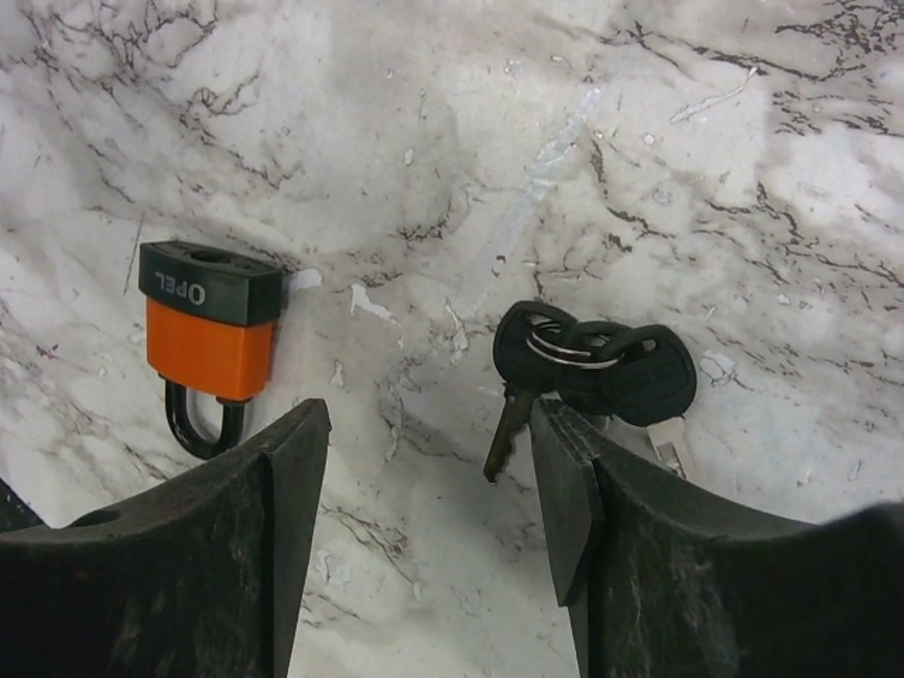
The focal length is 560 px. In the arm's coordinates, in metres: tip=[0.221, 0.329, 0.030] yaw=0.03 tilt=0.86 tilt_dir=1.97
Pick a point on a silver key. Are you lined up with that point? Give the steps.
Silver key: pixel (519, 401)
Going straight down, the gripper lands at: (450, 399)
Offset right in the image: about 0.021 m
Offset up in the image: about 0.001 m
Image right, in the arm's axes = (cos(yaw), sin(yaw)) = (cos(0.03), sin(0.03)) = (1.000, 0.030)
Image up, in the arm's axes = (-sin(yaw), cos(yaw)) = (-0.030, 1.000)
Move = offset right * image right + offset up * image up = 0.021 * (1.000, 0.030) + 0.001 * (-0.030, 1.000) = (0.021, 0.002) m
New position = tip + move = (0.221, 0.329) + (0.021, 0.002) = (0.242, 0.331) m
Length of the move = sqrt(0.021^2 + 0.002^2) = 0.021 m
Lined up (within 0.02 m)? 0.021 >= 0.02, so no
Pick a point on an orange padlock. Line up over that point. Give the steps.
Orange padlock: pixel (215, 300)
Going straight down, the gripper lands at: (450, 399)
Offset right in the image: about -0.064 m
Offset up in the image: about 0.030 m
Image right, in the arm's axes = (cos(yaw), sin(yaw)) = (cos(0.03), sin(0.03)) = (1.000, 0.030)
Image up, in the arm's axes = (-sin(yaw), cos(yaw)) = (-0.030, 1.000)
Move = offset right * image right + offset up * image up = -0.064 * (1.000, 0.030) + 0.030 * (-0.030, 1.000) = (-0.065, 0.028) m
New position = tip + move = (0.221, 0.329) + (-0.065, 0.028) = (0.156, 0.357) m
Length of the move = sqrt((-0.065)^2 + 0.028^2) = 0.071 m
Lined up before the move (within 0.02 m)? 0.071 >= 0.02, so no
